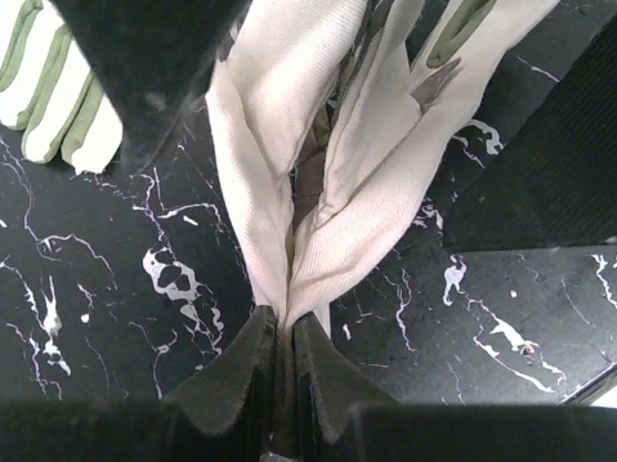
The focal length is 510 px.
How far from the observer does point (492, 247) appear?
13.6 cm

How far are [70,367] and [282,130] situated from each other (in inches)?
9.27

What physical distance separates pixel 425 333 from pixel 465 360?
0.93 inches

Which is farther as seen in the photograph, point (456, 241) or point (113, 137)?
point (113, 137)

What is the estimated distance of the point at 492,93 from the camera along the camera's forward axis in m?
0.278

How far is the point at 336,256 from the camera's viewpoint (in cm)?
14.9

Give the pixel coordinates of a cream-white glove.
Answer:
(330,137)

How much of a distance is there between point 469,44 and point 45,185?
0.274m

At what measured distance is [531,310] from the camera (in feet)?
0.832

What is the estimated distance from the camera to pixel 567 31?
275 mm

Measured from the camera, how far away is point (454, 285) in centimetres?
26.4

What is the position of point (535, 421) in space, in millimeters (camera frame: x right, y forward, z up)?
(15, 33, -13)

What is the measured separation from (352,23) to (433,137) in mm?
50

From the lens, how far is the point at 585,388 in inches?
9.52

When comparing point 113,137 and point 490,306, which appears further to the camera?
point 113,137

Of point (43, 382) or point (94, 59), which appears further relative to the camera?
point (43, 382)

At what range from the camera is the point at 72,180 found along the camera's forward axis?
327 millimetres

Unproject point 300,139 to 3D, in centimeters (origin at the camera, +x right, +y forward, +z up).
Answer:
(-0.2, 15.3, 2.7)
